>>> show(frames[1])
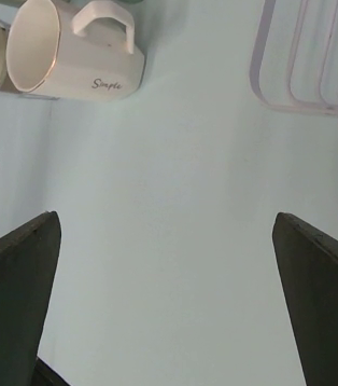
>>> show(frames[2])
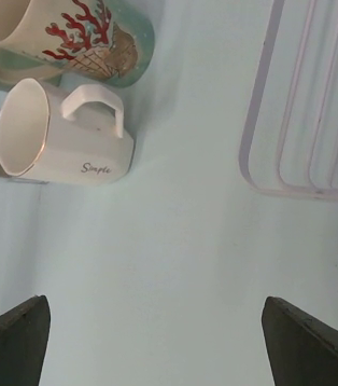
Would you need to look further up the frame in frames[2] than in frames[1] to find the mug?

no

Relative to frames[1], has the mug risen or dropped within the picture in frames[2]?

dropped

